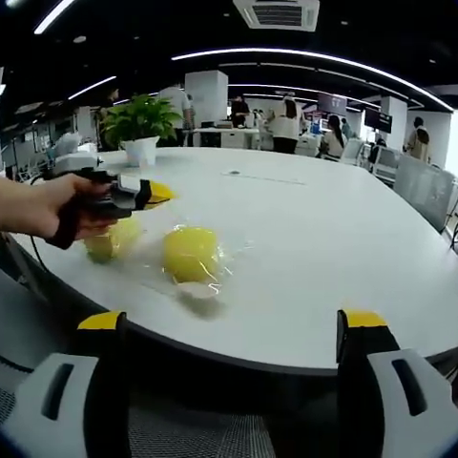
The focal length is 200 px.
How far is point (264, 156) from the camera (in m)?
1.02
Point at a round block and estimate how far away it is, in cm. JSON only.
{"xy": [191, 253], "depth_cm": 24.5}
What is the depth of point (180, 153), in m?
1.08
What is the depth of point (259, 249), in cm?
31.4
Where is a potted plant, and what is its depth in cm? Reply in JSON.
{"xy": [140, 124], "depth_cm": 67.6}
